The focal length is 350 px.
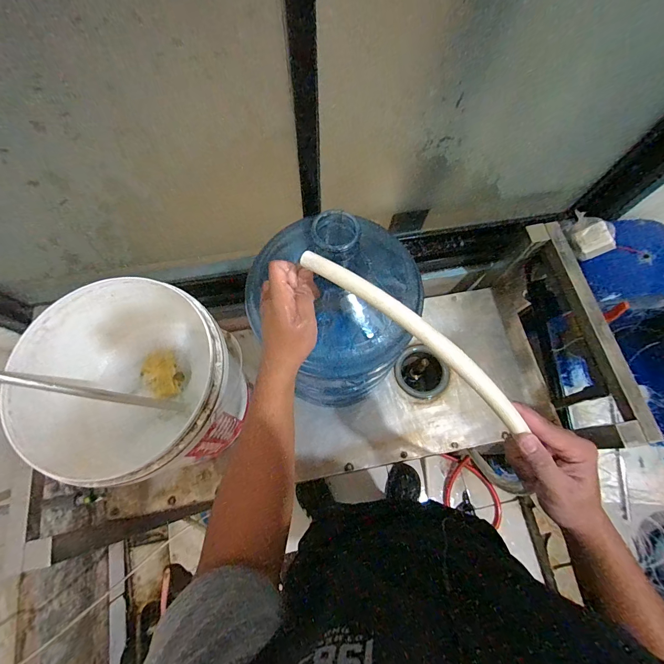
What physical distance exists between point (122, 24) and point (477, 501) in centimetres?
156.5

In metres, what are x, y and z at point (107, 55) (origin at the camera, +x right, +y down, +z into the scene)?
(-0.227, -0.280, 0.353)

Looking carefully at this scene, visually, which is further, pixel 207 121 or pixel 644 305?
pixel 644 305

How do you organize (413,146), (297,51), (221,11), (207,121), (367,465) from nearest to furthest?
(221,11) → (297,51) → (207,121) → (413,146) → (367,465)

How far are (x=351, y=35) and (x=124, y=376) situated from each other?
2.354 ft

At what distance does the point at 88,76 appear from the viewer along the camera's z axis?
1.205ft

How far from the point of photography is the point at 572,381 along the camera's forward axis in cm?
92.8

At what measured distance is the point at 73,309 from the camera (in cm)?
57.7

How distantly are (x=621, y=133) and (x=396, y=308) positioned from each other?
684mm

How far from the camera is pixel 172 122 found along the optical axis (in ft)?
1.421

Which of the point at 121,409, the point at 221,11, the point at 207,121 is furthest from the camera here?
the point at 121,409

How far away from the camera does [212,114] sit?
43.0 centimetres

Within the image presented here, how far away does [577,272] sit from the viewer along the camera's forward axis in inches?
26.41

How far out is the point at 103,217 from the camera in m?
0.565

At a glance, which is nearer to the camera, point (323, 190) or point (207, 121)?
point (207, 121)

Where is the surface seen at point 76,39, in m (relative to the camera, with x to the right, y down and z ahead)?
(-0.247, -0.284, 0.338)

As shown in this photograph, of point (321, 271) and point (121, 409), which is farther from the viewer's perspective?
point (121, 409)

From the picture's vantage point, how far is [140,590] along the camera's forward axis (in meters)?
1.250

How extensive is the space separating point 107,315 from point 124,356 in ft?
0.371

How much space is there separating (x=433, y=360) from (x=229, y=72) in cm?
66.5

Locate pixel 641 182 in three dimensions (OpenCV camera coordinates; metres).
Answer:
(0.637, -0.309, 0.720)

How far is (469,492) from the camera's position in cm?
134.7

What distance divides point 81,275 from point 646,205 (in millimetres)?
1599
